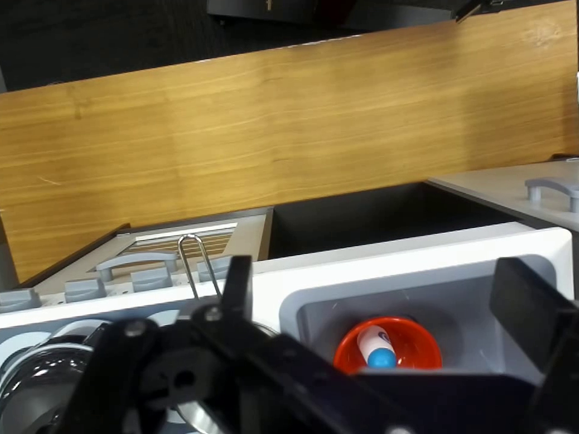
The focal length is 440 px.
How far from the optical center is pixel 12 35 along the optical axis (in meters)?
1.192

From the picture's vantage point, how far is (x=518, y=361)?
47.6cm

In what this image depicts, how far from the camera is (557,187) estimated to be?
452mm

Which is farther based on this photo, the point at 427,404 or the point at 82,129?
the point at 82,129

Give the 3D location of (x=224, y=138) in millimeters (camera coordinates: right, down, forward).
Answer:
(-128, -155, 875)

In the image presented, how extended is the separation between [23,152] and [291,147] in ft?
1.739

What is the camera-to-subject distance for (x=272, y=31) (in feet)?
3.831

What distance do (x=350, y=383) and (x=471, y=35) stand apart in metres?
0.904

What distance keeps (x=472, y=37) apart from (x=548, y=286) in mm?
836

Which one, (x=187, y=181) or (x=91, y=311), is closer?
(x=91, y=311)

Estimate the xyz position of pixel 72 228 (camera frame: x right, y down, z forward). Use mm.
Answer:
(-444, 24, 911)

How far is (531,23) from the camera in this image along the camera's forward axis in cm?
83.2

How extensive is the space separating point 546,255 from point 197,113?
67.0cm

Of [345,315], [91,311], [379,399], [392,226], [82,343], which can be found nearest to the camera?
[379,399]

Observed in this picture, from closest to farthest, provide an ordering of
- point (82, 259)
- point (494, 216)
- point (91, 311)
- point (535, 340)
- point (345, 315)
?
point (535, 340) < point (91, 311) < point (345, 315) < point (494, 216) < point (82, 259)

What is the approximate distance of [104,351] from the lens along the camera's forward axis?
0.327 feet

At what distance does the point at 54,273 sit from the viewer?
59.1cm

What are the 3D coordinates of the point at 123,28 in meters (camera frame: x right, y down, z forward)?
(-0.440, -0.501, 1.178)

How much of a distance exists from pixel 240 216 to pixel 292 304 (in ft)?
1.466

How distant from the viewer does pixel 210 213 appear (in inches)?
35.61

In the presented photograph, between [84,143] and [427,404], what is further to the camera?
[84,143]

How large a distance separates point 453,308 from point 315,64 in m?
0.552

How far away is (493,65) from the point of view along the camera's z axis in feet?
2.777
